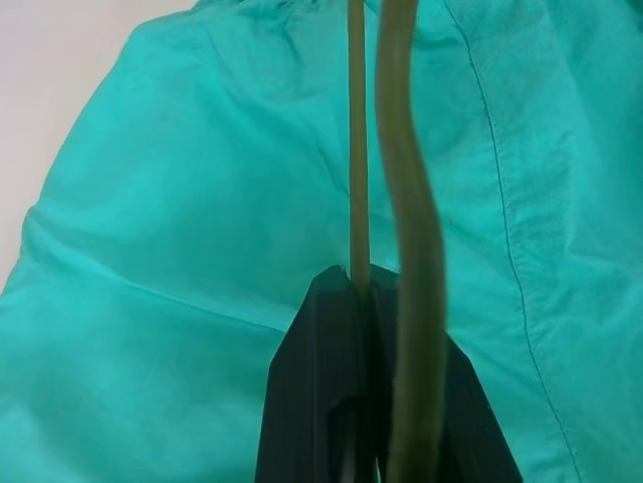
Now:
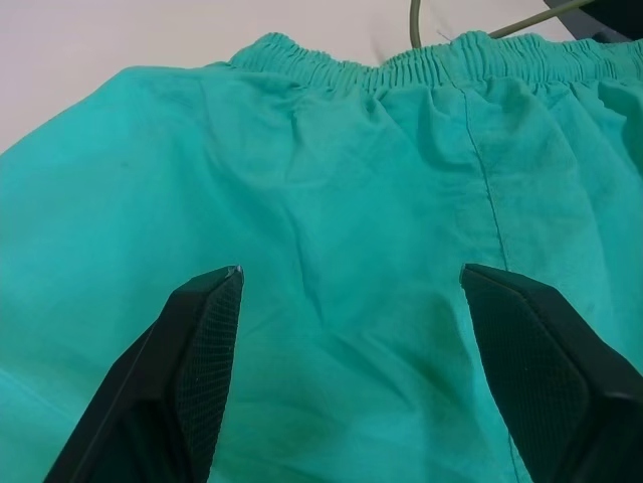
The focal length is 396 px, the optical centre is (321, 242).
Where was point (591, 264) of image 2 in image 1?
[557, 105]
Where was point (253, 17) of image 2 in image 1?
out of view
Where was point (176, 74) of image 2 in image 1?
[179, 24]
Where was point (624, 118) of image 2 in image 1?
out of view
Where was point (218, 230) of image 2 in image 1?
[250, 149]
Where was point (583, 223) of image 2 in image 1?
[549, 70]
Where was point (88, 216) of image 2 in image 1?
[152, 162]
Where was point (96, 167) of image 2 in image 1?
[144, 122]
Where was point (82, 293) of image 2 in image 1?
[167, 218]
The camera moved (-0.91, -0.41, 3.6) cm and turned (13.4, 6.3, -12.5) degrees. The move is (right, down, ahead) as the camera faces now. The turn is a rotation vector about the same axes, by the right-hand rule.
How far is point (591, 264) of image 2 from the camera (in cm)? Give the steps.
Same point in image 1: (557, 105)
Lens distortion: small
Corrected for the turn = (557, 105) rotated by (-13.4, -6.3, 12.5) degrees = (506, 251)
Parallax in x = 506 − 591 = -85 px
Pixels from centre = 506 − 321 = 185 px
Depth = (focal length × move right − pixels from centre × move ahead) ÷ parallax = (396 × (-0.91) − 185 × 3.6) ÷ (-85) = (-360.36 − 666) ÷ (-85) = -1026.36 ÷ (-85) = 12.1 cm
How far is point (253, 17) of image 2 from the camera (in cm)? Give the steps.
Same point in image 1: out of view, so can't triangulate
Estimated depth ≈ 23.6 cm
